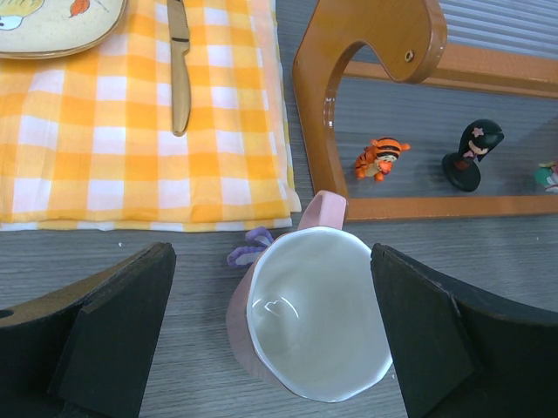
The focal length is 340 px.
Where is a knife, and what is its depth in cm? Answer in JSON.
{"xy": [179, 28], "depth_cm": 34.6}
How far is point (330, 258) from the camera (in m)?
0.204
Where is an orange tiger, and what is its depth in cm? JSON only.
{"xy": [378, 157], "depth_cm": 28.8}
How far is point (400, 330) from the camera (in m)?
0.116
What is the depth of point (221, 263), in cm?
27.1
